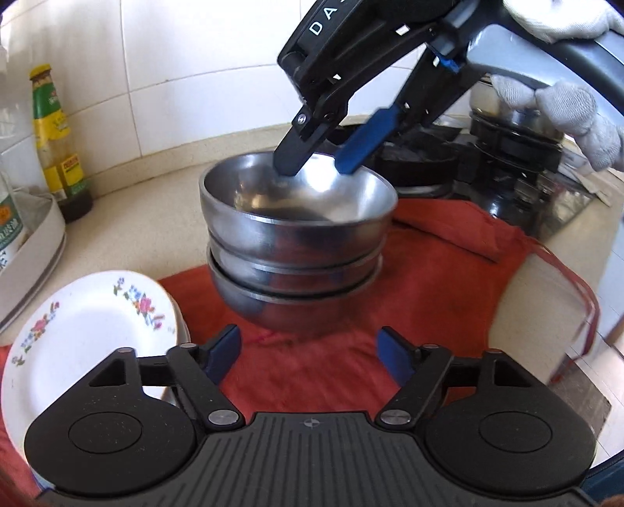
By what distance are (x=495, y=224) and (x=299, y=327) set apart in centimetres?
25.4

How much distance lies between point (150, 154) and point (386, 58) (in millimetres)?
475

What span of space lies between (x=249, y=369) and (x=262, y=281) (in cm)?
6.8

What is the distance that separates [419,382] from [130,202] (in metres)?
0.450

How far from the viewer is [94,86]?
30.7 centimetres

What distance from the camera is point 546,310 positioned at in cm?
19.9

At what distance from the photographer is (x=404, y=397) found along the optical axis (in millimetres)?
67

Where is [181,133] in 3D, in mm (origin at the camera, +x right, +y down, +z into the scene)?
(-230, -227, 442)

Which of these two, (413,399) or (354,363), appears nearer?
(413,399)

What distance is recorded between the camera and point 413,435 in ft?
0.175

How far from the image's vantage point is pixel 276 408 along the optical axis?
0.507 feet

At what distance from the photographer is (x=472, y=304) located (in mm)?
203

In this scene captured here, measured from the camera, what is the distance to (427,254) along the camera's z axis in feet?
0.822

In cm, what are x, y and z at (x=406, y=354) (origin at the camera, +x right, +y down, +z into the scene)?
(3.6, 3.5, 10.2)

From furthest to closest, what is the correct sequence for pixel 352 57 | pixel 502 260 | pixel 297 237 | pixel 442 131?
pixel 442 131
pixel 502 260
pixel 297 237
pixel 352 57

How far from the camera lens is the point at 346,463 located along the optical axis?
1.80 inches

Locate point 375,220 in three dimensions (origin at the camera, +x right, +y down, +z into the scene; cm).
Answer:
(3.0, -2.0, 13.4)

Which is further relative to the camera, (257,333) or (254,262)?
(257,333)

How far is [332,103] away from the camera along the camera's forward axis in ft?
0.363

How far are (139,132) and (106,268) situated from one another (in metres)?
0.279

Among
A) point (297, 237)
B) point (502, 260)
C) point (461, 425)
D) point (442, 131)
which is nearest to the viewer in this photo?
point (461, 425)

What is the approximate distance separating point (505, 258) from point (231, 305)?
9.93 inches
